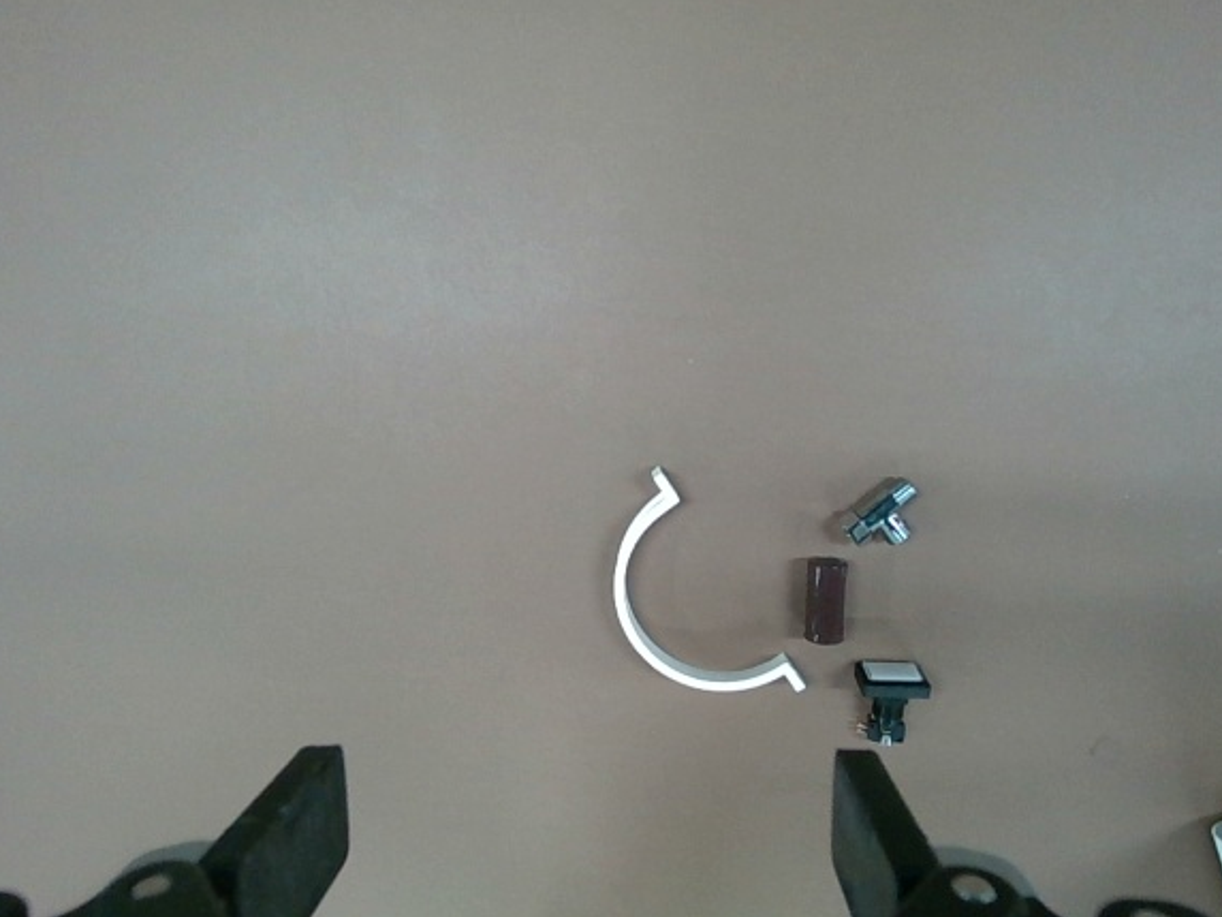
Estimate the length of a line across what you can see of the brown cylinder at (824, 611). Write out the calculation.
True size ≈ 6.2 cm
Edge pixels: (823, 642), (827, 558)
Size in the image = √((827 − 823)² + (642 − 558)²) = 84 px
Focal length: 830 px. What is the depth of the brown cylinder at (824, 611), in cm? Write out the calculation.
Distance = focal length × true size / size in the image = 830 × 6.2 / 84 = 61.3 cm
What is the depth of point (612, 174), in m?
0.593
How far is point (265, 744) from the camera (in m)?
0.668
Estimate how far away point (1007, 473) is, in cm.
61.9
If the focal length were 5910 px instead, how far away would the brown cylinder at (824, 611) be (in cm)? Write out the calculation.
Distance = focal length × true size / size in the image = 5910 × 6.2 / 84 = 436.2 cm
